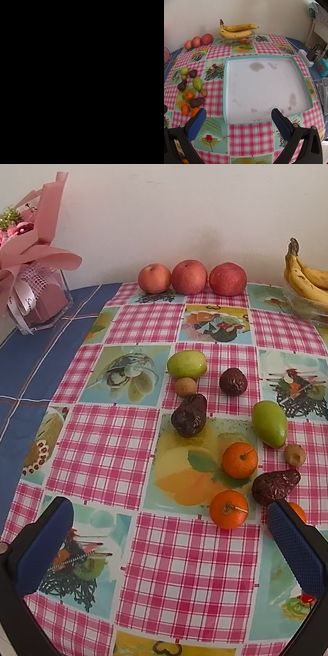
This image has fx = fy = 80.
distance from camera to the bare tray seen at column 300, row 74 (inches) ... 10
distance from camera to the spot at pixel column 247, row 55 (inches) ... 13
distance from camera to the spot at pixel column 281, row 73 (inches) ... 11
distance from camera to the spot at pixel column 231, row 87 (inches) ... 10
